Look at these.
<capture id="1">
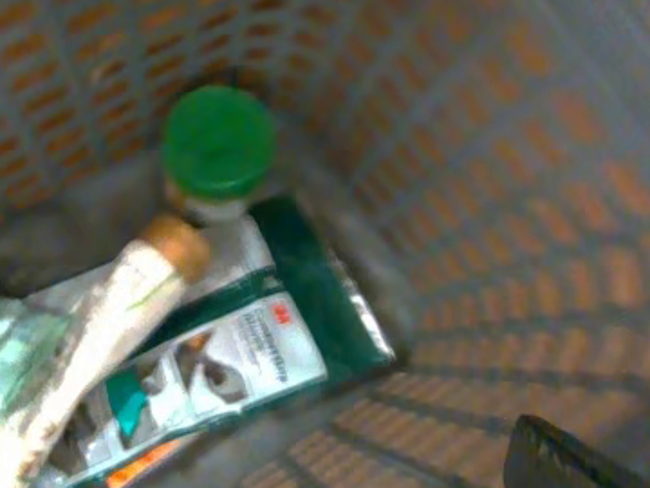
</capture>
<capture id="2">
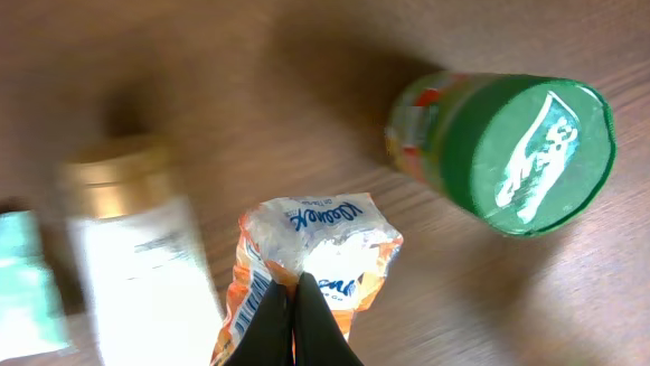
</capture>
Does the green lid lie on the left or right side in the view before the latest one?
Left.
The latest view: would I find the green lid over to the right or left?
Right.
